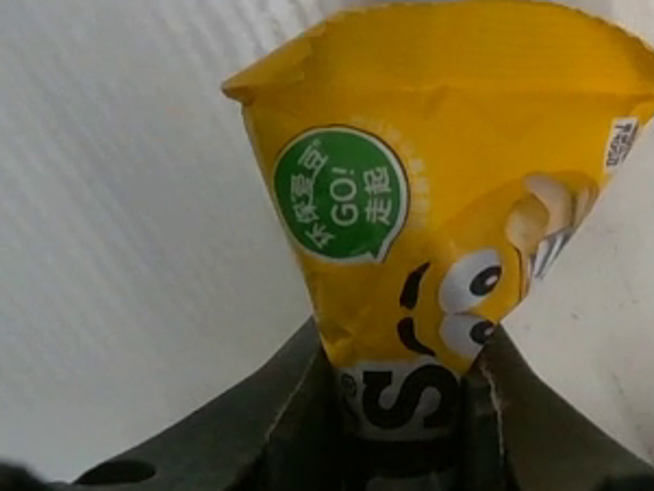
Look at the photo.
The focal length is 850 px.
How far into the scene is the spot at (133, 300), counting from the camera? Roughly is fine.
17 cm

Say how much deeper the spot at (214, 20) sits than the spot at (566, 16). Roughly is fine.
4 cm

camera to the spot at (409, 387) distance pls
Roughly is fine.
11 cm

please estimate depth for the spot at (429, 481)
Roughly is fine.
12 cm

